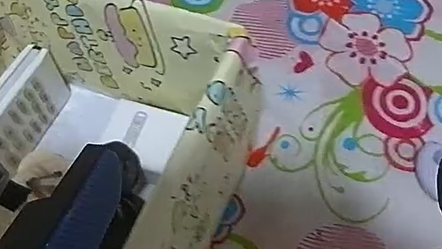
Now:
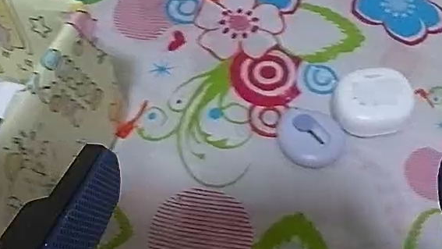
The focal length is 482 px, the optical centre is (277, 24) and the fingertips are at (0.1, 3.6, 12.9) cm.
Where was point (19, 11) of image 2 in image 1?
[158, 28]
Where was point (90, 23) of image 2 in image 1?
[250, 50]
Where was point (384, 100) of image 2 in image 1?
out of view
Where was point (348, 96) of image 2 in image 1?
out of view
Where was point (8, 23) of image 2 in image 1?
[139, 39]
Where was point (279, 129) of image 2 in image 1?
[416, 164]
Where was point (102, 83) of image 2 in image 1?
[248, 112]
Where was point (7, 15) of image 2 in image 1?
[141, 30]
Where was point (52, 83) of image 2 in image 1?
[217, 120]
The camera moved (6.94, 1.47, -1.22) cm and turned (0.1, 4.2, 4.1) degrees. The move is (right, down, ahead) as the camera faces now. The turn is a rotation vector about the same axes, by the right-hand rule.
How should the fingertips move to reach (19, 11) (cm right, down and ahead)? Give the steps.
Same point in image 1: (158, 28)
Lens distortion: too large to triangulate
Estimated depth ≈ 24.4 cm
Right of the camera ≈ -14.5 cm
Down from the camera ≈ -0.8 cm
From the fingertips = (right, down, depth) − fingertips = (-14.5, -0.8, 24.4) − (0.1, 3.6, 12.9) = (-14.6, -4.4, 11.5) cm
Would closing now pinch that exact spot? no
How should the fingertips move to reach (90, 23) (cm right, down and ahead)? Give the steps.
Same point in image 1: (250, 50)
Lens distortion: too large to triangulate
Estimated depth ≈ 23.7 cm
Right of the camera ≈ -9.7 cm
Down from the camera ≈ 0.0 cm
From the fingertips = (right, down, depth) − fingertips = (-9.7, 0.0, 23.7) − (0.1, 3.6, 12.9) = (-9.8, -3.6, 10.8) cm
Would closing now pinch that exact spot? no
